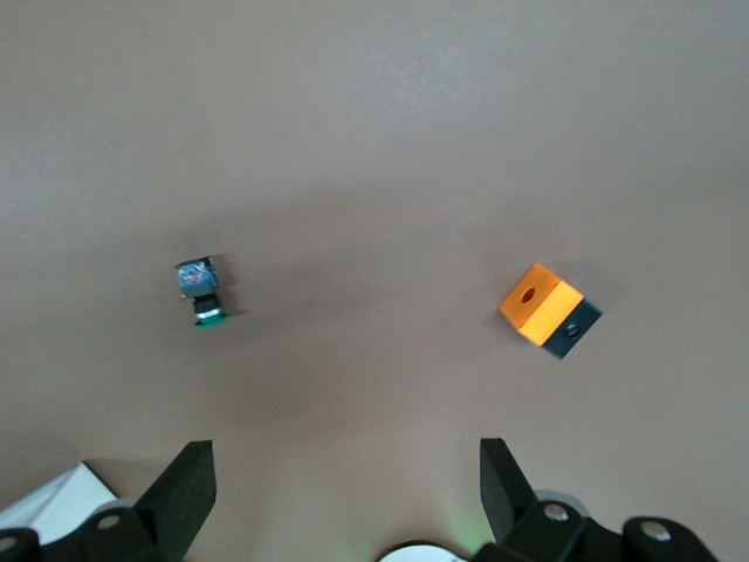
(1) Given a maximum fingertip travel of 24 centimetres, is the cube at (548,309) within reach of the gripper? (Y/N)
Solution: N
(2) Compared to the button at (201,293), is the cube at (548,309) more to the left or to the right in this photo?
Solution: right
